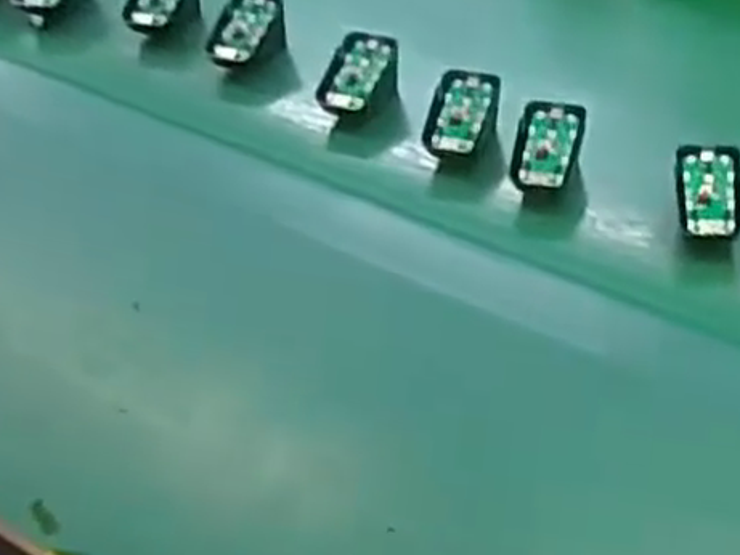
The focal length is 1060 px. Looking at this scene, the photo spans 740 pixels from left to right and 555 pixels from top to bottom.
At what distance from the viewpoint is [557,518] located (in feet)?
1.740

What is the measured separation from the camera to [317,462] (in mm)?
572

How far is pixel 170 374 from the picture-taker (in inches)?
24.89

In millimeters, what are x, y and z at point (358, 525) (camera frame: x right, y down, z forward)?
(-3, 126, 533)

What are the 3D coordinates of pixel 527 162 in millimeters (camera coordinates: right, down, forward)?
(108, -74, 708)

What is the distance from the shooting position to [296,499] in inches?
21.56

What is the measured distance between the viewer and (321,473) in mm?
561

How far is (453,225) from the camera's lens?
0.723 m

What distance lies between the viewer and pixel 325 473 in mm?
561

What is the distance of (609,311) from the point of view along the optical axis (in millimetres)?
681

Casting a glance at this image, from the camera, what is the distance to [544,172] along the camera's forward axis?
700mm
